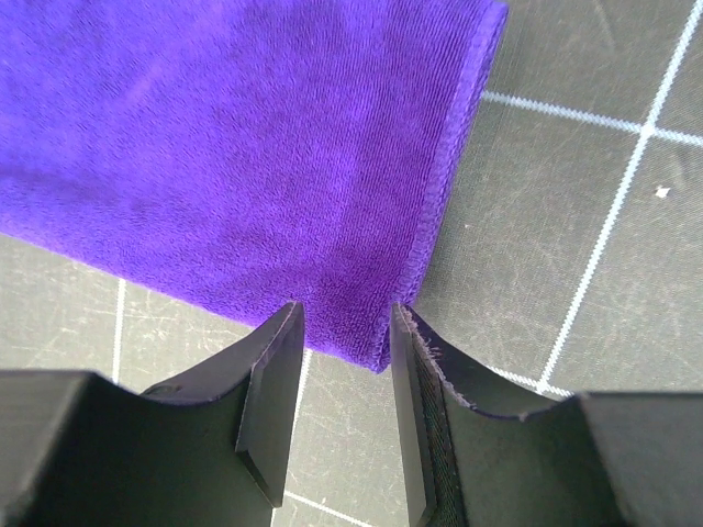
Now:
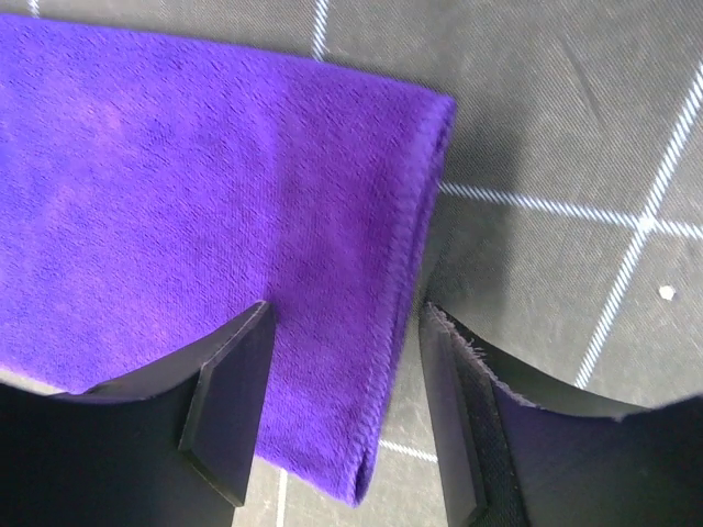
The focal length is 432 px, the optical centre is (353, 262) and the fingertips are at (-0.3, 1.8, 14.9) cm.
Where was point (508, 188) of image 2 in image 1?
[539, 97]
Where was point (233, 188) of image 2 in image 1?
[313, 66]
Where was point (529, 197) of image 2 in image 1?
[556, 105]
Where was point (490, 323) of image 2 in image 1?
[513, 218]
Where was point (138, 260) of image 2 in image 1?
[211, 136]
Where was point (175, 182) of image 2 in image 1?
[258, 62]
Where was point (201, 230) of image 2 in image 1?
[277, 104]
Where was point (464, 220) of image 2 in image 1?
[500, 124]
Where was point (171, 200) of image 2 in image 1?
[253, 78]
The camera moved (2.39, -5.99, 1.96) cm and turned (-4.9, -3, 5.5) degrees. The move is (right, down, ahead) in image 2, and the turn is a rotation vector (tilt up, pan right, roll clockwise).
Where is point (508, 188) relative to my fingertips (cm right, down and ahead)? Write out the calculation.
In image 1: (539, 97)
Lens distortion: small
With the camera's turn undone = (539, 97) rotated by (4.9, 3, -5.5) degrees = (555, 29)
Disparity in y = 29 − 188 = -159 px
Pixels from centre = 29 − 262 = -233 px
Depth = (focal length × move down − pixels from centre × move ahead) / disparity = (432 × (-5.99) − (-233) × 1.96) / (-159) = (-2587.68 − (-456.68)) / (-159) = -2131 / (-159) = 13.4 cm
Right of the camera = (x − centre x) × depth / focal length = (508 − 353) × 13.4 / 432 = 4.8 cm
Down from the camera = (y − centre y) × depth / focal length = (188 − 262) × 13.4 / 432 = -2.3 cm
From the fingertips = (right, down, depth) − fingertips = (4.8, -2.3, 13.4) − (-0.3, 1.8, 14.9) = (5.1, -4.1, -1.5) cm
Between the fingers? no
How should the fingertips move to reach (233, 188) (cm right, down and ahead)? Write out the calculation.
In image 1: (313, 66)
Lens distortion: small
With the camera's turn undone = (313, 66) rotated by (4.9, 3, -5.5) degrees = (313, 25)
Disparity in y = 25 − 188 = -163 px
Pixels from centre = 25 − 262 = -237 px
Depth = (focal length × move down − pixels from centre × move ahead) / disparity = (432 × (-5.99) − (-237) × 1.96) / (-163) = (-2587.68 − (-464.52)) / (-163) = -2123.16 / (-163) = 13.0 cm
Right of the camera = (x − centre x) × depth / focal length = (233 − 353) × 13.0 / 432 = -3.6 cm
Down from the camera = (y − centre y) × depth / focal length = (188 − 262) × 13.0 / 432 = -2.2 cm
From the fingertips = (right, down, depth) − fingertips = (-3.6, -2.2, 13.0) − (-0.3, 1.8, 14.9) = (-3.3, -4.0, -1.9) cm
Between the fingers? no
